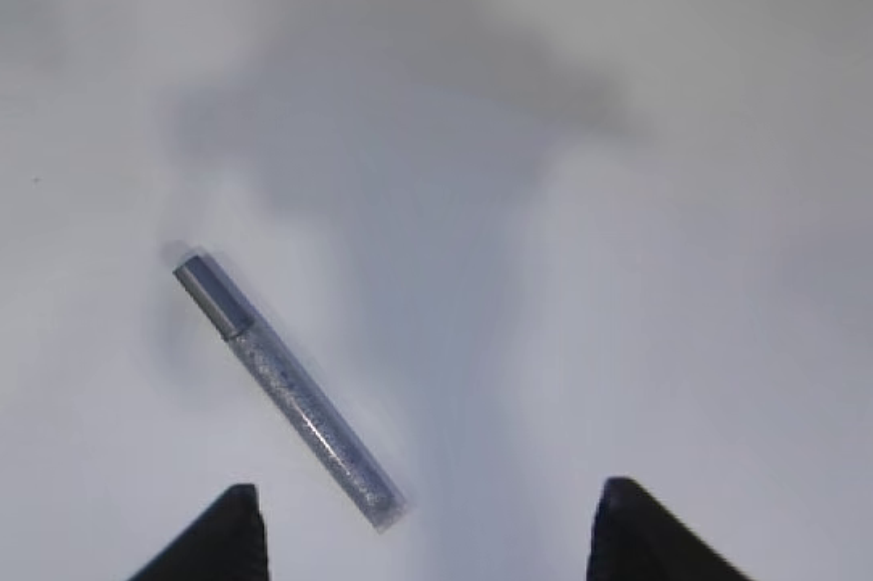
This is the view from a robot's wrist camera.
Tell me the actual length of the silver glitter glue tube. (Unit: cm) About 13.0 centimeters.
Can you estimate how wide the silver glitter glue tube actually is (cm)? About 1.6 centimeters.
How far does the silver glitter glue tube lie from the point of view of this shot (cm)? About 29.8 centimeters.
